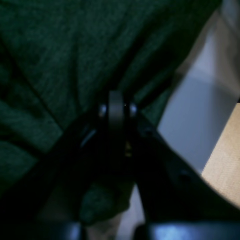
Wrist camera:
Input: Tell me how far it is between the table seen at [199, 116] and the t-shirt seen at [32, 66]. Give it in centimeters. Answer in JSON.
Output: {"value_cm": 14.1}
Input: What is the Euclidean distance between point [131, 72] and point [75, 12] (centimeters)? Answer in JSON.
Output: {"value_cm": 6.0}
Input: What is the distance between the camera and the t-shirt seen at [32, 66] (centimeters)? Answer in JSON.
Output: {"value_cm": 12.2}
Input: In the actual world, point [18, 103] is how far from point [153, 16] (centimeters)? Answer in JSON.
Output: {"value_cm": 11.7}
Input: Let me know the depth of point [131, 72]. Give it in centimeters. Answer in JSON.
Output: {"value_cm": 13.5}
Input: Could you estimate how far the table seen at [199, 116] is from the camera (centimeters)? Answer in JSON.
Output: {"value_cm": 16.4}
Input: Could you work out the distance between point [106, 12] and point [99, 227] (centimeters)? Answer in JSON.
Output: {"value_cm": 15.7}
